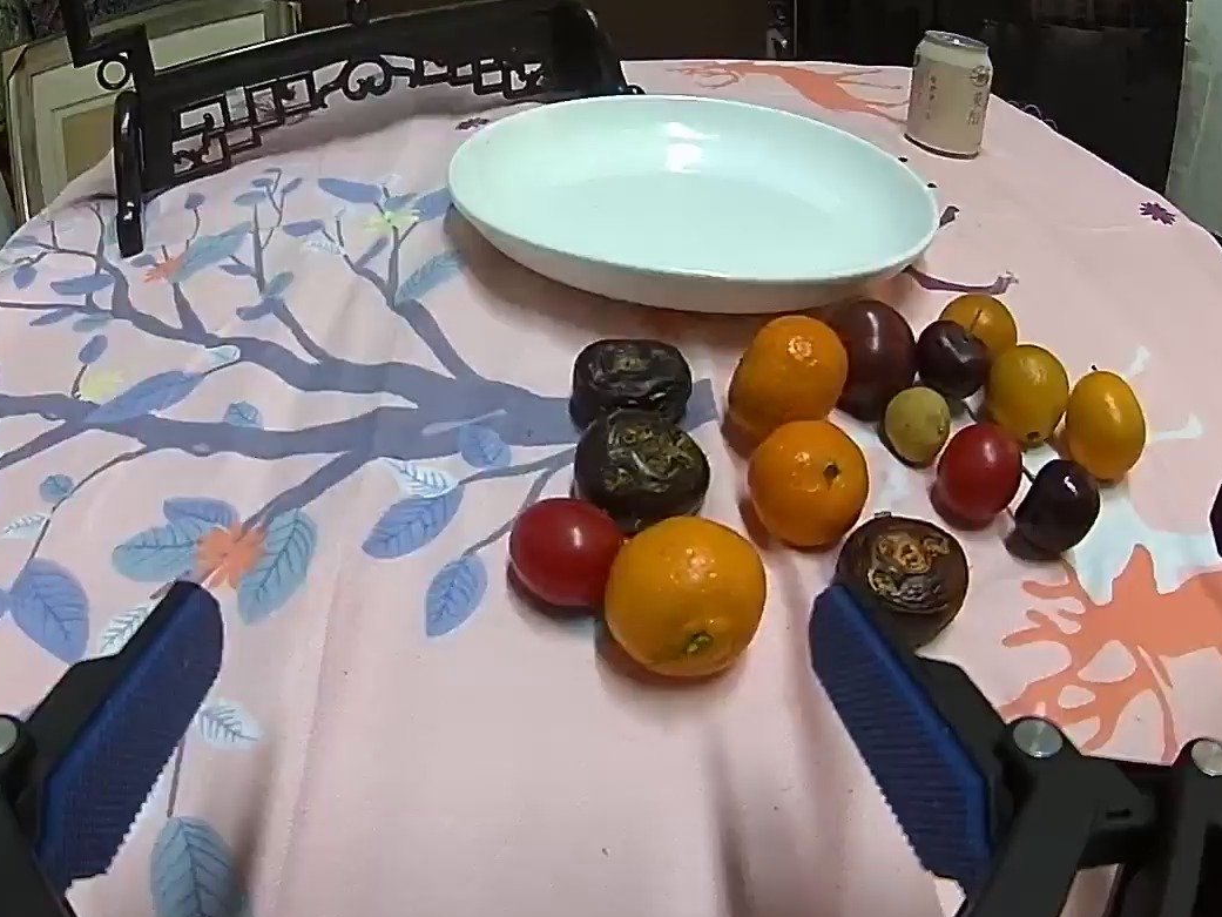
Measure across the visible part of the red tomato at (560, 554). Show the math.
Actual span ~ 2.9 cm
Endpoints: (543, 601), (580, 501)
Span in the image = sqrt((580 - 543)**2 + (601 - 501)**2) = 107 px
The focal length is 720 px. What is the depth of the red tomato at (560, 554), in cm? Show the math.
Depth = focal length * actual span / span in the image = 720 * 2.9 / 107 = 19.5 cm
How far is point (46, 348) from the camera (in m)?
0.33
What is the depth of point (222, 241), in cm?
39.5
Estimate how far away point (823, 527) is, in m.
0.19
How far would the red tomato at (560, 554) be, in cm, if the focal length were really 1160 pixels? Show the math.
Depth = focal length * actual span / span in the image = 1160 * 2.9 / 107 = 31.4 cm
